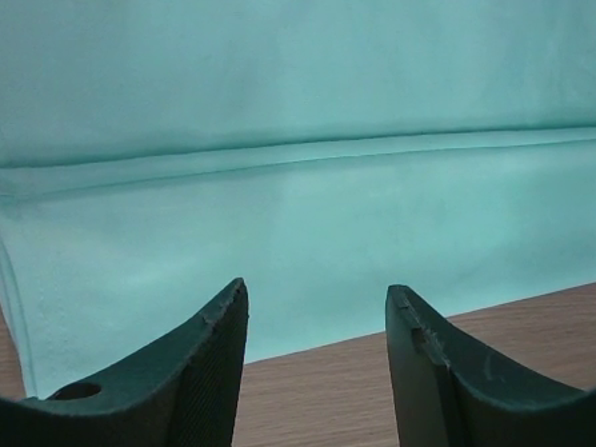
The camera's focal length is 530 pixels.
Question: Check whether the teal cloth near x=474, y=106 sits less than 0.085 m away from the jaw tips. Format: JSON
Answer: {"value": false}

